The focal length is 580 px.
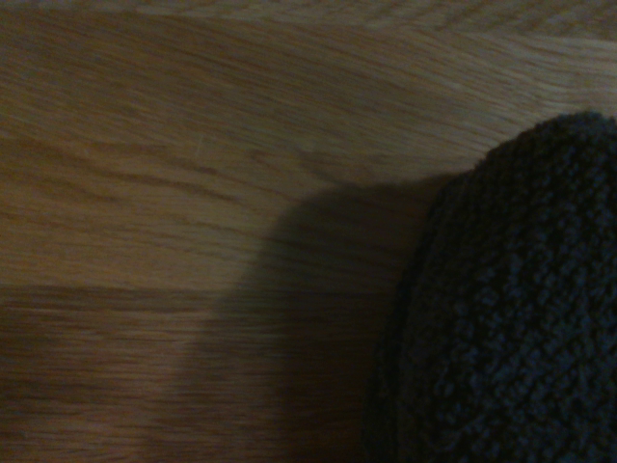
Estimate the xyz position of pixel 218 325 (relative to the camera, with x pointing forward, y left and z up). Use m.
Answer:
(0.187, 0.029, -0.032)

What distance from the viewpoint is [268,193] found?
19.8 centimetres

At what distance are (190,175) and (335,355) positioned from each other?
0.08m

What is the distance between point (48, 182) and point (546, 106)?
0.17 metres

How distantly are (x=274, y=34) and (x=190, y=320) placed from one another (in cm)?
10.6

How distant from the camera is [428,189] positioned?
203mm

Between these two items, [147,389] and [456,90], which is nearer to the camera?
[147,389]

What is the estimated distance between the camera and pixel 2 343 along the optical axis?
0.589 ft

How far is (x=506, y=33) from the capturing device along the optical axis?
22.0cm

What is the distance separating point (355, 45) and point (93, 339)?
0.13m

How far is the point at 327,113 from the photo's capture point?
20.7cm

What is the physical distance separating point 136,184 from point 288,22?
0.08 m

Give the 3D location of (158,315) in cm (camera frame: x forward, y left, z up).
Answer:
(18.6, 4.8, -2.8)

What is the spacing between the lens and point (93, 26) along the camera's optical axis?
206 mm

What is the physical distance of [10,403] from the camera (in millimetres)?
176

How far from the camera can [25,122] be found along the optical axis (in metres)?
0.20

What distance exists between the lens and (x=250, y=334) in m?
0.19

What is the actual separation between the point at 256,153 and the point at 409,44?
70 mm

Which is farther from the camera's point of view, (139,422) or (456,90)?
(456,90)

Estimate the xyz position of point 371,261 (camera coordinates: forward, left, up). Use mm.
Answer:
(196, -21, -12)
